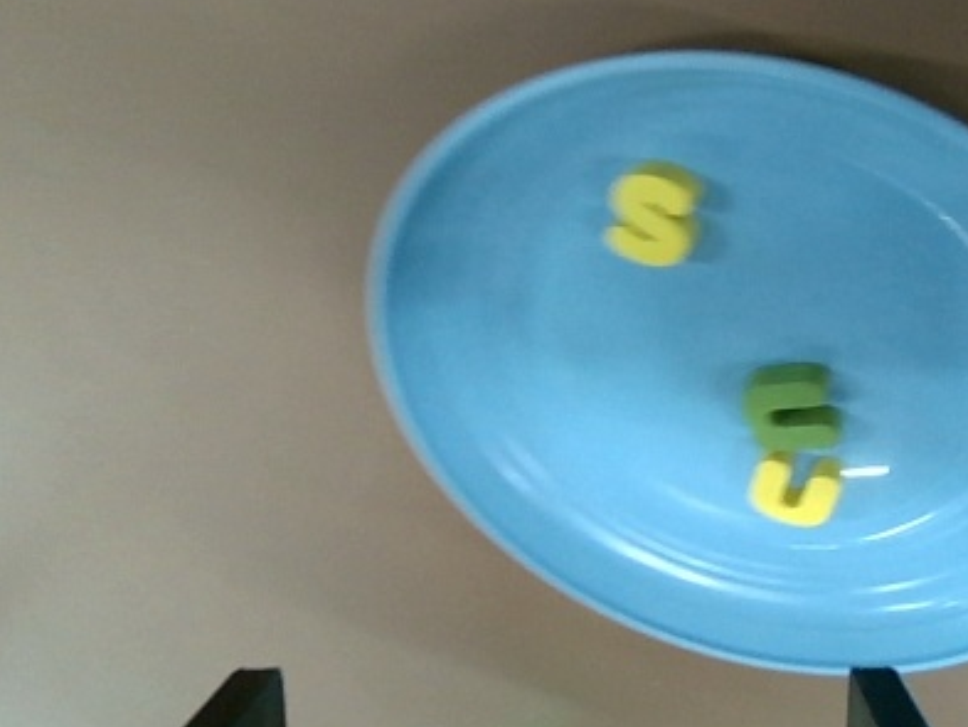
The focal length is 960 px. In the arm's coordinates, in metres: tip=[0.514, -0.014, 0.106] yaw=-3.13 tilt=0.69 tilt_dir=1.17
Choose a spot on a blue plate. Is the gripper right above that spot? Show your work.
Blue plate: pixel (565, 378)
Where the gripper would land: (721, 310)
Error right in the image: about -0.043 m
Error up in the image: about -0.033 m
Image right, in the arm's axes = (cos(yaw), sin(yaw)) = (cos(-3.13), sin(-3.13)) = (-1.000, -0.012)
Image up, in the arm's axes = (-sin(yaw), cos(yaw)) = (0.012, -1.000)
Move = error right * image right + error up * image up = -0.043 * (-1.000, -0.012) + (-0.033) * (0.012, -1.000) = (0.043, 0.034) m
New position = tip + move = (0.514, -0.014) + (0.043, 0.034) = (0.557, 0.020) m
Distance to move = sqrt(0.043^2 + 0.034^2) = 0.055 m
Lined up (within 0.02 m)? 0.055 >= 0.02, so no
